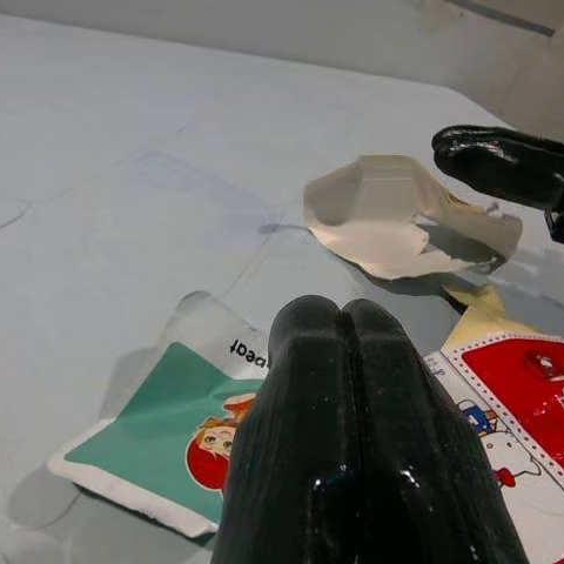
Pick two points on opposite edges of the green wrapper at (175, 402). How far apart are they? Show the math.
Real size ≈ 7.9 cm
Edge pixels: (126, 508), (222, 303)
Size in pixels = √((222 − 126)² + (508 − 303)²) = 226 px
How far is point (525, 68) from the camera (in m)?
0.846
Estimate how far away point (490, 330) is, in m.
0.234
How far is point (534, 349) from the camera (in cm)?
22.1
